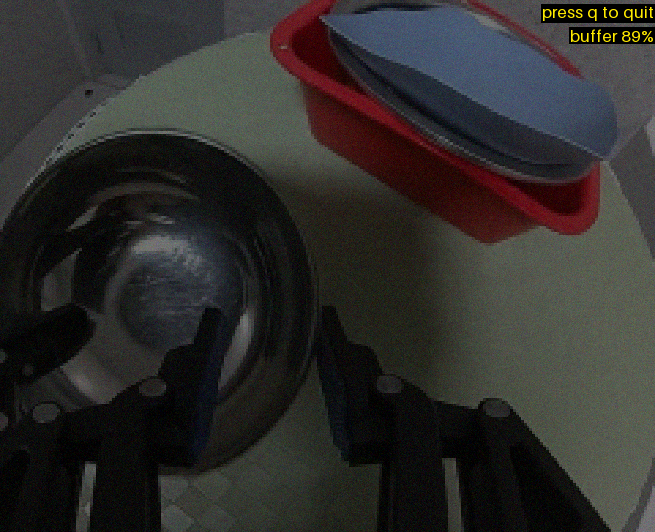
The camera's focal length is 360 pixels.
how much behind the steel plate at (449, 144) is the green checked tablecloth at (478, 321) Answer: Something like 57 mm.
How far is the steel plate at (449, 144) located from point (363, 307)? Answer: It comes to 101 mm.
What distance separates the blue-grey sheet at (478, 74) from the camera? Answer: Around 175 mm.
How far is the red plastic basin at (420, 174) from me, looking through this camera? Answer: It's 207 mm away.
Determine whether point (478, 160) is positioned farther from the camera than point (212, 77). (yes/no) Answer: No.
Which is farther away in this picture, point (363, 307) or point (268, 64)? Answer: Point (268, 64) lies farther out.
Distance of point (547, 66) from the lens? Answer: 190 mm, roughly.
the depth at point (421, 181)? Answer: Estimated at 214 mm.
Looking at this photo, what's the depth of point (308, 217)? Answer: It's 225 mm away.
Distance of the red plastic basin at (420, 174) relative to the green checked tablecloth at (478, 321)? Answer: Straight line: 100 mm.
